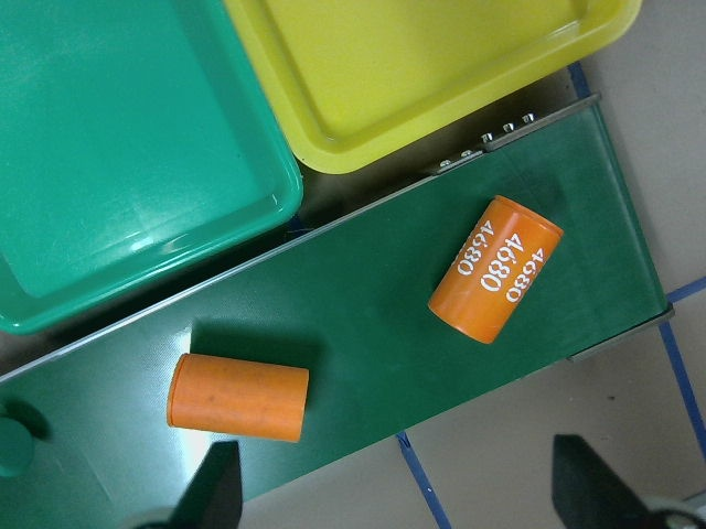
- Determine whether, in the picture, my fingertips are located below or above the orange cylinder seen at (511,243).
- In the picture, the fingertips are below the orange cylinder seen at (511,243).
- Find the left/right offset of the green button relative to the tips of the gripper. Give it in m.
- Should be 0.234 meters to the left.
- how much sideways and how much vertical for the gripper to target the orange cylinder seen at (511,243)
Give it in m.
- Jog 0.080 meters to the right and 0.054 meters up.
